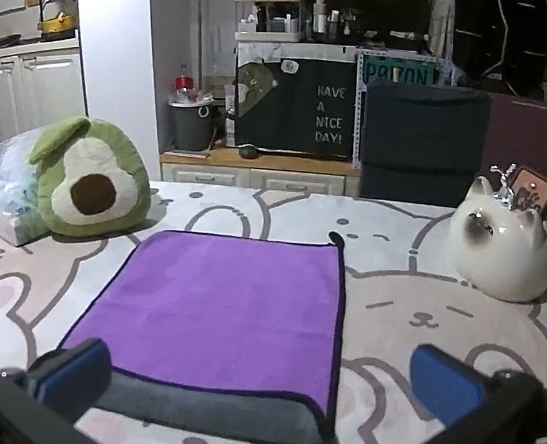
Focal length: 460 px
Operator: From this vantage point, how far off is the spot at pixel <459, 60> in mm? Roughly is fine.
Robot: 1890 mm.
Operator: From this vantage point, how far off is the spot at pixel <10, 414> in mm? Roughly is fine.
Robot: 68 mm.
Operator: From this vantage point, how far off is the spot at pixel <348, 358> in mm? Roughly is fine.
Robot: 460 mm.
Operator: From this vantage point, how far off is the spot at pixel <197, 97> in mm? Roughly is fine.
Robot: 2407 mm.
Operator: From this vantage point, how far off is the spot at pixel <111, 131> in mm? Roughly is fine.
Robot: 685 mm.
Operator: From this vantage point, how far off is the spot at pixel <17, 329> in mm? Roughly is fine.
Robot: 477 mm.
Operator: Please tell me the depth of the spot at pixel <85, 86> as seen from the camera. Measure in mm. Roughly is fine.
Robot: 2326 mm.
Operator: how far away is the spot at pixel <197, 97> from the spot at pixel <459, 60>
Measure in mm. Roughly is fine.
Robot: 1351 mm.
